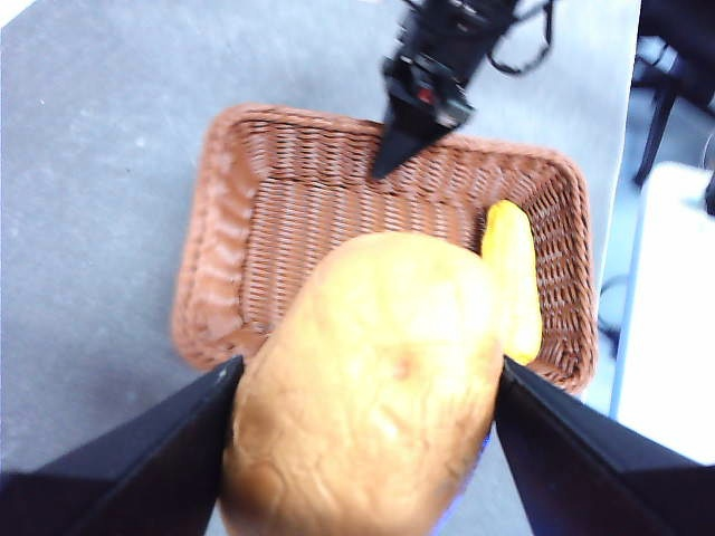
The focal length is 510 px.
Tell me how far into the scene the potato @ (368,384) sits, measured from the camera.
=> 99 mm
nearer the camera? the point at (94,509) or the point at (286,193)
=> The point at (94,509)
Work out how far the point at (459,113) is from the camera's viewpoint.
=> 365 mm
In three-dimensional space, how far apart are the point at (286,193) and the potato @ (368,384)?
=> 403 mm
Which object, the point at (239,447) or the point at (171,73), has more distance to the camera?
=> The point at (171,73)
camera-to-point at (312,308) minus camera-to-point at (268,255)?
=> -348 mm
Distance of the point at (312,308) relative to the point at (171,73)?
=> 606 mm
